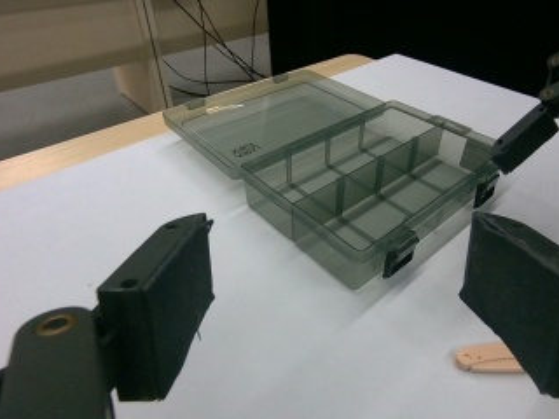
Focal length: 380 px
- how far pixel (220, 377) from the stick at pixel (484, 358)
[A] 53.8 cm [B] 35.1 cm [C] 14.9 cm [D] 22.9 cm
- C
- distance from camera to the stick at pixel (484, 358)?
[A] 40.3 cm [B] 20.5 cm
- B
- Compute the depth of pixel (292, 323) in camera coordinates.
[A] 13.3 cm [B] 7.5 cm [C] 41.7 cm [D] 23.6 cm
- D
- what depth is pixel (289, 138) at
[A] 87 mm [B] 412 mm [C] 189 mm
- B
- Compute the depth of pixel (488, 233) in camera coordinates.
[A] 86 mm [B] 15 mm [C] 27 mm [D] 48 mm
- A
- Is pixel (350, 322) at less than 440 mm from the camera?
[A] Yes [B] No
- A
